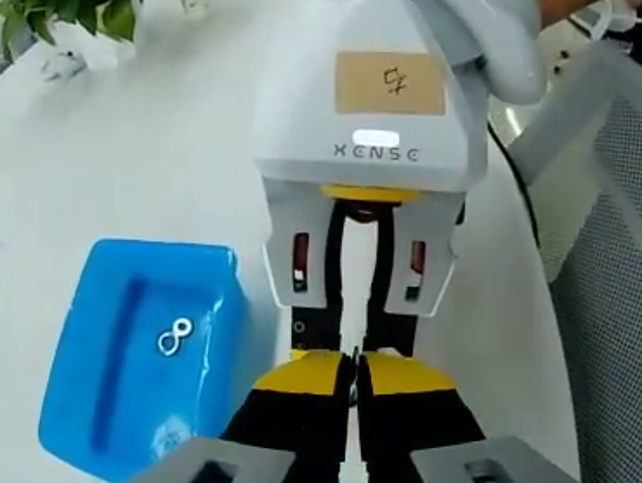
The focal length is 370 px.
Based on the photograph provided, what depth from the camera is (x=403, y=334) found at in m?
0.158

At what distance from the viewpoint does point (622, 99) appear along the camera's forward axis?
21.9 centimetres

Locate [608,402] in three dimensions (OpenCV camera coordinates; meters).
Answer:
(0.215, 0.137, 0.200)

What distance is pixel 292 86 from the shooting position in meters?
0.082

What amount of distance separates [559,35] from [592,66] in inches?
110.67

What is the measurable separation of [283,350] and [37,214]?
33.7cm

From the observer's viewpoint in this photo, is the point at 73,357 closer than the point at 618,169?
Yes

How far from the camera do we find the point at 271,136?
84mm

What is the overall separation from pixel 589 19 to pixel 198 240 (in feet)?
7.233

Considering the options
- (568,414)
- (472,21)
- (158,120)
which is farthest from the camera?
(158,120)

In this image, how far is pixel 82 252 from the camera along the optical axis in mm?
306

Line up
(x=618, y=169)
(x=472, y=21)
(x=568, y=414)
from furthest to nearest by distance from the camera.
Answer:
(x=618, y=169), (x=568, y=414), (x=472, y=21)

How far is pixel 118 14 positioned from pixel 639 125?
664 millimetres

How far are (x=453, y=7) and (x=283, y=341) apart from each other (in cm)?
22.8

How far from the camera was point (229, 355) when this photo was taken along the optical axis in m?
0.234

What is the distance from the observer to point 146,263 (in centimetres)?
25.8

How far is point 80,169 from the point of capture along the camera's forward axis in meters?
0.377

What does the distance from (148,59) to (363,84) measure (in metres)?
0.618

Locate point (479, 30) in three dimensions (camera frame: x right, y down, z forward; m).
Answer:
(0.039, -0.051, 0.073)

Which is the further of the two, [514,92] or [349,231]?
[349,231]

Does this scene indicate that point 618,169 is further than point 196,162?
No

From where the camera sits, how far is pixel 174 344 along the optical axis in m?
0.251

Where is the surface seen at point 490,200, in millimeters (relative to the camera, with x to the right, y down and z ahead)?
(154, -34, 309)
